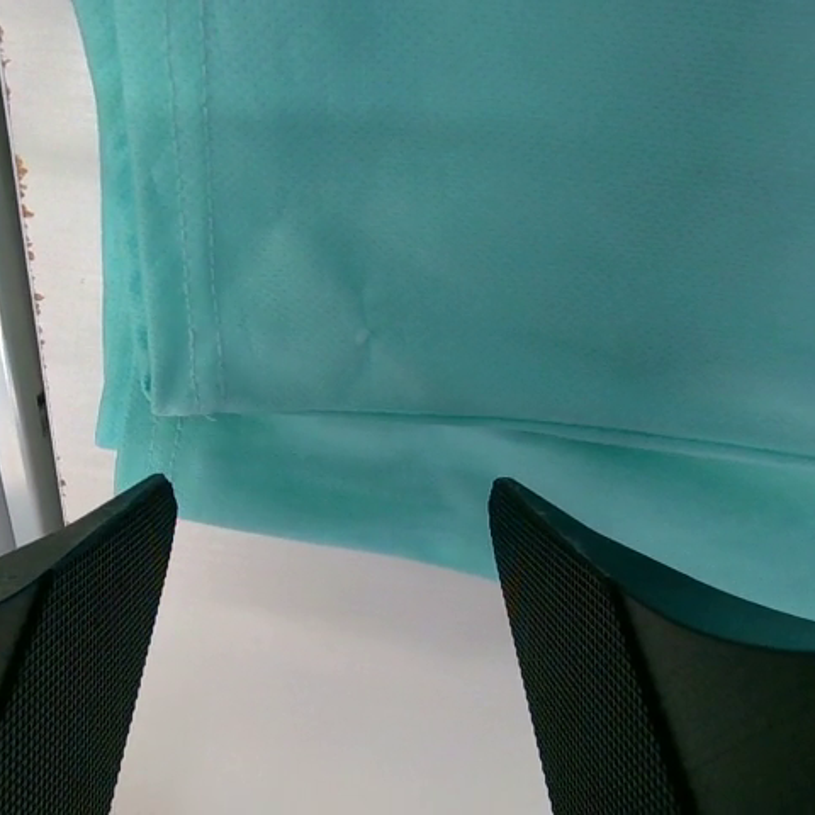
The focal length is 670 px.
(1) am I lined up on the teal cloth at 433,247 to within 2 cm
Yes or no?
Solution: No
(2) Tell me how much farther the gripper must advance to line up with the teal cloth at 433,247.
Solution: 3.8 cm
